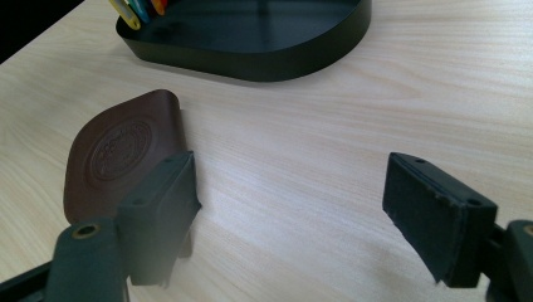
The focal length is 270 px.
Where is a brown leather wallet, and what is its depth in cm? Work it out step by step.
Location: (132, 135)
Endpoints: (64, 203), (177, 99)
Apparent size = sqrt((177 - 64)^2 + (203 - 99)^2) = 154 px
Physical size: about 10.4 cm
Distance = focal length * physical size / apparent size = 270 * 10.4 / 154 = 18.2 cm
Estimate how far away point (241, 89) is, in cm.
23.0
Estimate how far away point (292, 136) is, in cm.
18.6
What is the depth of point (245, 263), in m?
0.146
